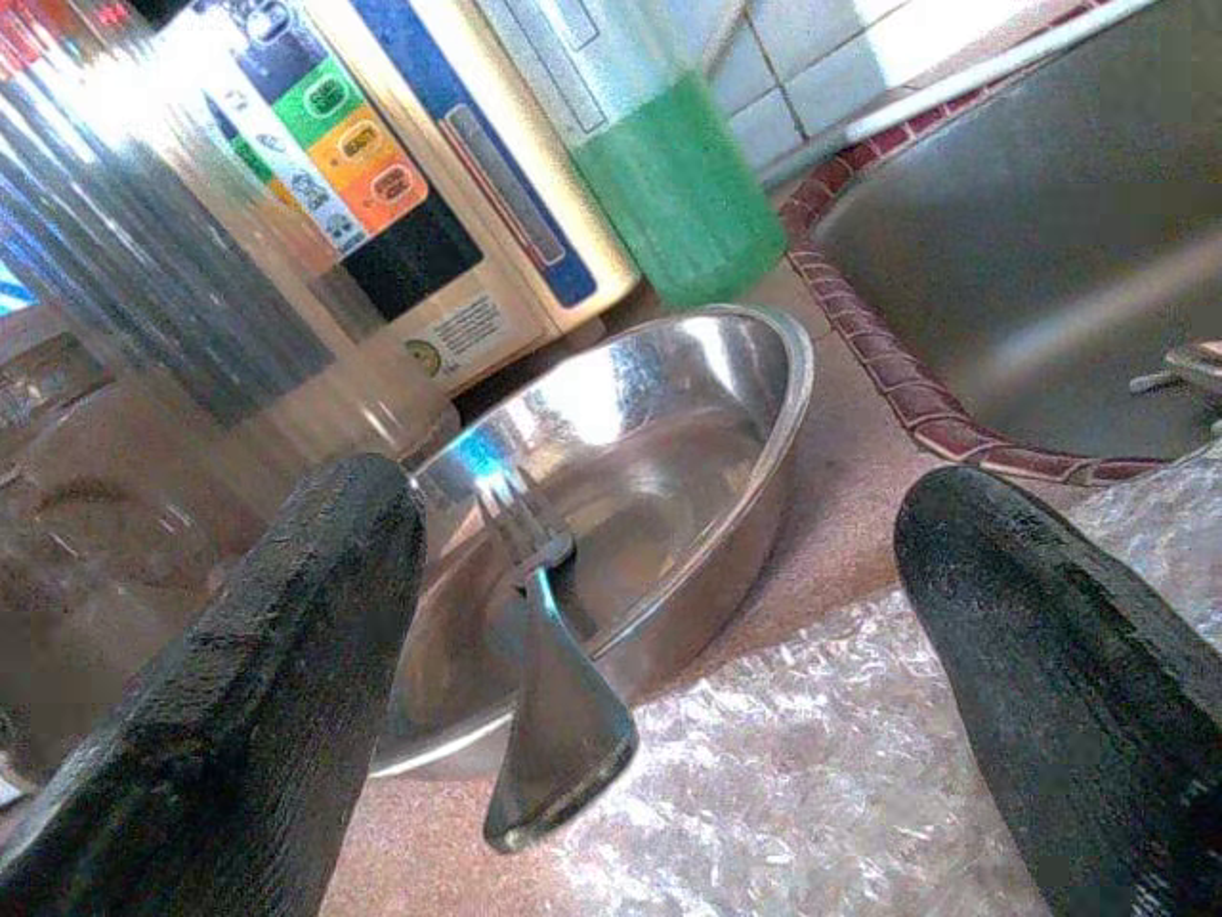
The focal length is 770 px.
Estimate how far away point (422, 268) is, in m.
0.321
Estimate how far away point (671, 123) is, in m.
0.286
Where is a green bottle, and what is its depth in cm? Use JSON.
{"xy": [638, 119], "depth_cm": 28.3}
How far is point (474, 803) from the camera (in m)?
0.158
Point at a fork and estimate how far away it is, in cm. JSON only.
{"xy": [575, 763], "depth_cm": 8.5}
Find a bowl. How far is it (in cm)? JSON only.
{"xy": [655, 438], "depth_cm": 23.6}
